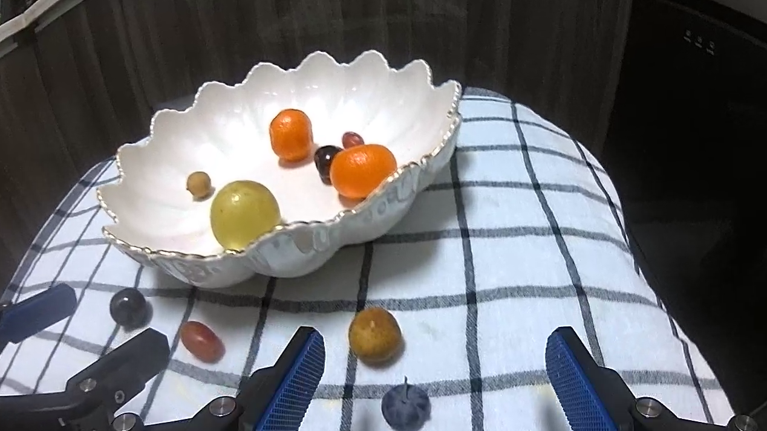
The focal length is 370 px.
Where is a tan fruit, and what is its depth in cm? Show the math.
Location: (374, 334)
Endpoints: (350, 350), (399, 325)
Span in pixels = √((399 - 350)² + (350 - 325)²) = 55 px
True span ≈ 2.6 cm
Depth = focal length × true span / span in pixels = 370 × 2.6 / 55 = 17.5 cm
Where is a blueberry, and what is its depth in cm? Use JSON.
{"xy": [405, 408], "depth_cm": 14.6}
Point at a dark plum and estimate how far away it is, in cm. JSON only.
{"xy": [128, 306], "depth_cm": 17.5}
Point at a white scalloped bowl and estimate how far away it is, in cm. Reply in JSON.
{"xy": [146, 151], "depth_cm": 24.9}
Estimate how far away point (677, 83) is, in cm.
44.5
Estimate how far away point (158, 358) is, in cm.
11.4
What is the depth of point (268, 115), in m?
0.34
